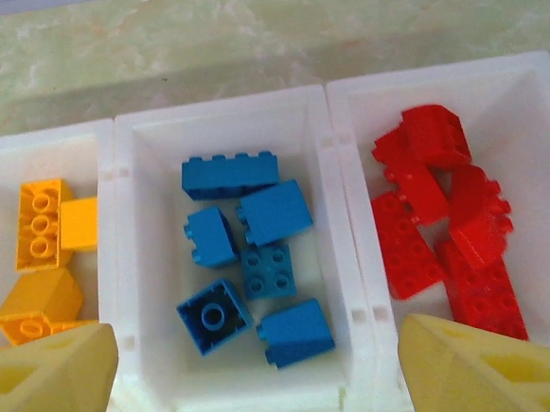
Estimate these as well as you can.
The forward offset of the tray at 342,248 from the gripper's fingertips along the gripper's pointing direction is 8 cm.
With respect to the gripper tips, the lateral displacement of the tray at 342,248 is 4 cm right.
